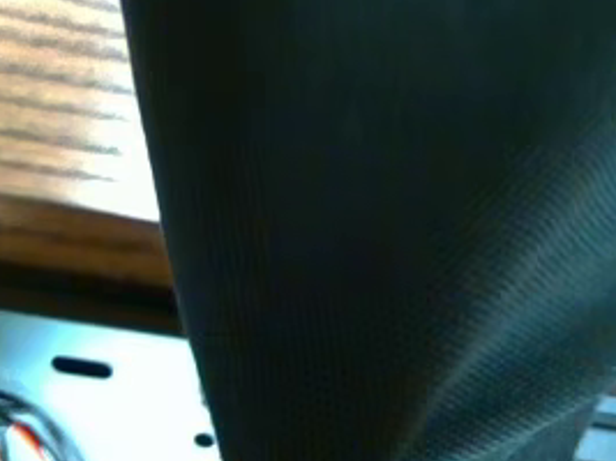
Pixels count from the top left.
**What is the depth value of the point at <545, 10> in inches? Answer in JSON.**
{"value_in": 5.9}

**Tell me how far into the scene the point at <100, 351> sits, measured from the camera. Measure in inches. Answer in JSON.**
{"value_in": 7.6}

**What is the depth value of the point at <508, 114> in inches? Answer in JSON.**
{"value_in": 5.8}

